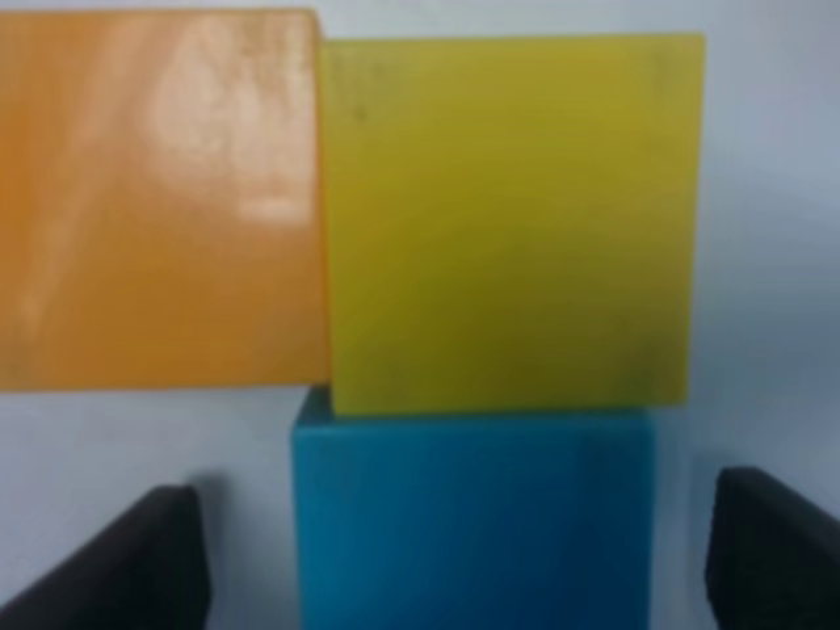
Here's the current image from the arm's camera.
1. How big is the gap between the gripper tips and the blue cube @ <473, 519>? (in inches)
1.0 inches in a straight line.
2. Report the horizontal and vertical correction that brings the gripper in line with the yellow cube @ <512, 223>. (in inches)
Go 0.2 inches right and 2.0 inches up.
